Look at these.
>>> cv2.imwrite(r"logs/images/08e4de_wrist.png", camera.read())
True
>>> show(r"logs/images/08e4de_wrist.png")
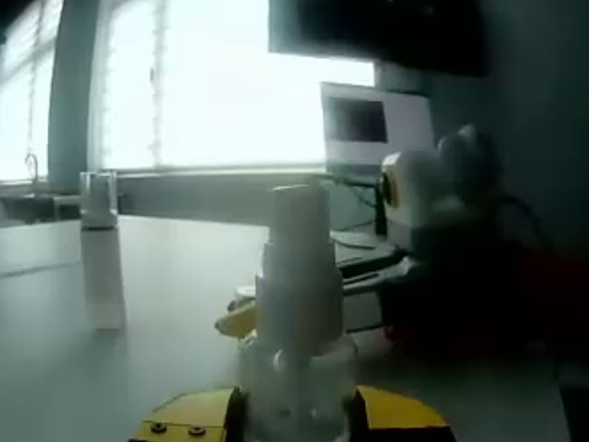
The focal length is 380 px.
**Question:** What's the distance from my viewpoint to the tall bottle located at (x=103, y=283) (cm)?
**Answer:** 25cm

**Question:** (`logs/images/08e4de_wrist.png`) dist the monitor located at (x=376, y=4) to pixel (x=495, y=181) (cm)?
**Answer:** 85cm

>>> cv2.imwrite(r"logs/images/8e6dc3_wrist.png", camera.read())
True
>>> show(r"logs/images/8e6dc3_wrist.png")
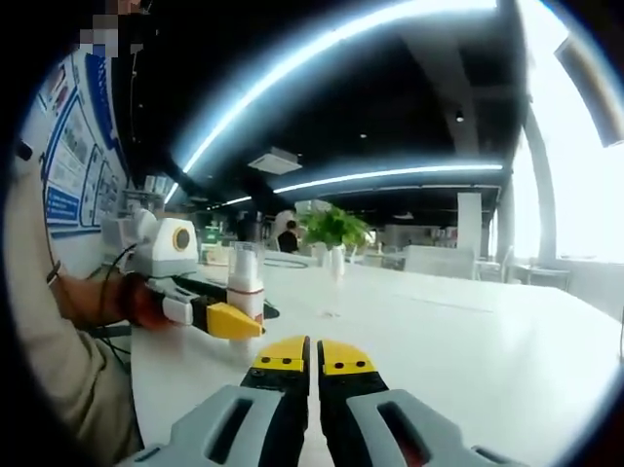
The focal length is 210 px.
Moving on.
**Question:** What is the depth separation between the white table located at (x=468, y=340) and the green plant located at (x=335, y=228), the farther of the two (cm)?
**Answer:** 75cm

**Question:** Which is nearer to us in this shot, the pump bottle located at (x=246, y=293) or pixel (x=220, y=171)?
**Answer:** The pump bottle located at (x=246, y=293)

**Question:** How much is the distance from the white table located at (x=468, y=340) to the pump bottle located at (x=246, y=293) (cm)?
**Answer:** 31cm

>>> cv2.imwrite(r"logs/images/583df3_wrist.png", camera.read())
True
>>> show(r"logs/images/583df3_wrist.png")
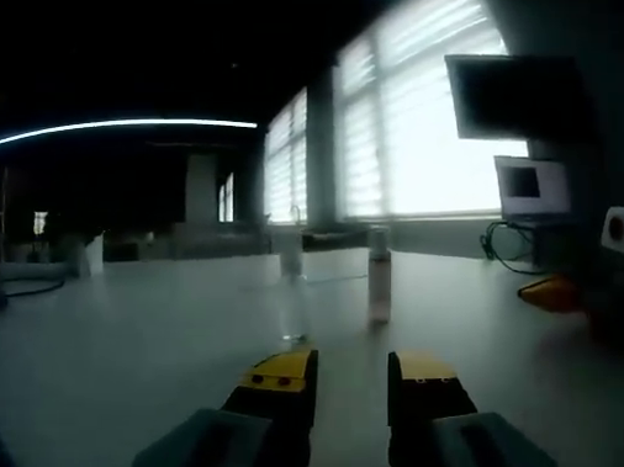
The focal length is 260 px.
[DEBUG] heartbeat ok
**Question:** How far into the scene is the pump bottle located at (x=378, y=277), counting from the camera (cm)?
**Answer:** 30cm

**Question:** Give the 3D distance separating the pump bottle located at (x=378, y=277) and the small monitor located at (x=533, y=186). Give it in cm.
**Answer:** 85cm

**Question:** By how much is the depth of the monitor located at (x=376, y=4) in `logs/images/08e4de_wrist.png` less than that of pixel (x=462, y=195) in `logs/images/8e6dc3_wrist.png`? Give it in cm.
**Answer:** 368cm

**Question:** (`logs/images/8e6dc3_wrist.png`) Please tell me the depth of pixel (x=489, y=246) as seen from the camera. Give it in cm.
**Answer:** 410cm

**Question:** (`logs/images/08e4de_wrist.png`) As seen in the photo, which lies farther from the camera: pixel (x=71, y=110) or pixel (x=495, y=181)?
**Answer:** Pixel (x=71, y=110)

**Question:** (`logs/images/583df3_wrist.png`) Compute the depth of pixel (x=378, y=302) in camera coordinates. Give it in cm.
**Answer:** 31cm

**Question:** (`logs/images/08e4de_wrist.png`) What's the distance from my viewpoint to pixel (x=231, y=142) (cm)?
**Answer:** 157cm

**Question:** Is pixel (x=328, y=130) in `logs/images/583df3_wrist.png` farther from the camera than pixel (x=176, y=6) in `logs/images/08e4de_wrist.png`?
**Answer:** Yes

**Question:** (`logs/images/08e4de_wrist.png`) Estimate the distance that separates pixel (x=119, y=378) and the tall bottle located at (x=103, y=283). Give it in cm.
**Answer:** 8cm

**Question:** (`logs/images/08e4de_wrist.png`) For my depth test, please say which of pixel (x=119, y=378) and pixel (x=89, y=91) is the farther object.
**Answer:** Pixel (x=89, y=91)

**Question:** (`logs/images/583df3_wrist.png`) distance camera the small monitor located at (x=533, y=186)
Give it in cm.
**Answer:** 69cm

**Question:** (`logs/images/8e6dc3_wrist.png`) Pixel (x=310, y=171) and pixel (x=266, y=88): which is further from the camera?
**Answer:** Pixel (x=310, y=171)

